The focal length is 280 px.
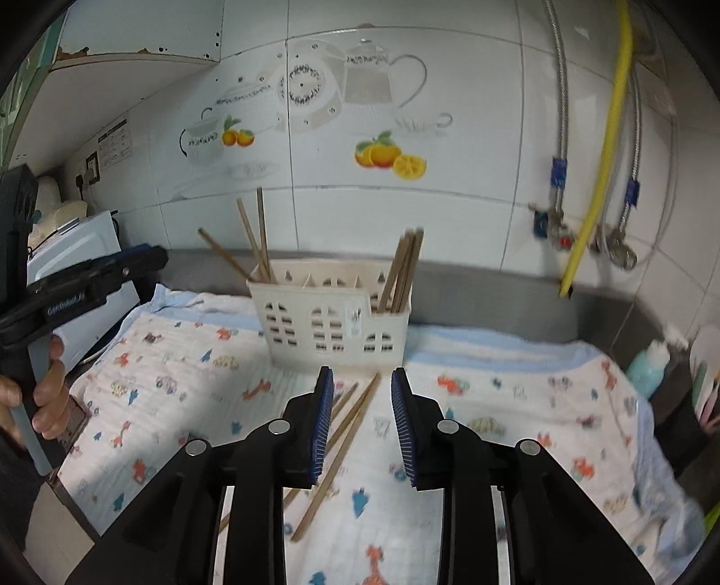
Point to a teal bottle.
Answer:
(648, 365)

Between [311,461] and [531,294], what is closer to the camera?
[311,461]

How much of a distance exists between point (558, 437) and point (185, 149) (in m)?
0.746

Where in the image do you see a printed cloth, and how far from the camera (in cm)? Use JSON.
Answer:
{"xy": [189, 369], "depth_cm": 37.4}

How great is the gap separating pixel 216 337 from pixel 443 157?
0.460 metres

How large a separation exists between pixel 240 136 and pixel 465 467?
481 mm

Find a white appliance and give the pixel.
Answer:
(93,238)

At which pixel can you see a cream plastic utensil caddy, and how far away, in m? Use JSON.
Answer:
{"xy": [333, 320], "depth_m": 0.318}

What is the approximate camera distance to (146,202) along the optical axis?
453 mm

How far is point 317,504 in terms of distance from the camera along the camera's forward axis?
22.6 centimetres

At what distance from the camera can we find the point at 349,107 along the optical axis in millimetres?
308

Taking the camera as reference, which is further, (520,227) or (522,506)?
(520,227)

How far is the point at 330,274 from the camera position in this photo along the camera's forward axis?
356 mm

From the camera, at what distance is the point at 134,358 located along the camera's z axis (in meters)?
0.381

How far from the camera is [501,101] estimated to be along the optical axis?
0.838 feet

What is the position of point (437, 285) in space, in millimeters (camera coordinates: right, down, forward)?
(118, -31, 407)

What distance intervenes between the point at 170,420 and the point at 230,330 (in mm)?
199

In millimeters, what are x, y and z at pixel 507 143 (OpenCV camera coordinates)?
(201, -220, 288)

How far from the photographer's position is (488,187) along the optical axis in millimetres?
332

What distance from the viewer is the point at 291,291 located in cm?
30.1

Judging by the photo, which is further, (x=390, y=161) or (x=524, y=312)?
(x=524, y=312)
